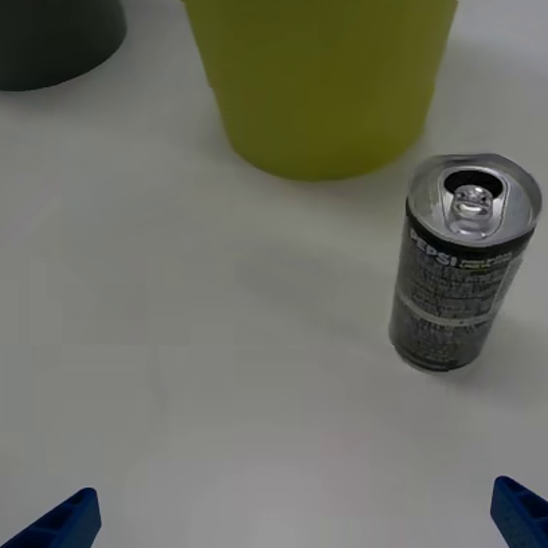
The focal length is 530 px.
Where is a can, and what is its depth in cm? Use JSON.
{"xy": [461, 271], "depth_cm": 21.0}
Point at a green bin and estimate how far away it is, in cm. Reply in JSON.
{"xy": [317, 35], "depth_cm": 27.4}
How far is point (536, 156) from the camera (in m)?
0.360
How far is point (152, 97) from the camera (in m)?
0.436
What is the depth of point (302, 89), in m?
0.304
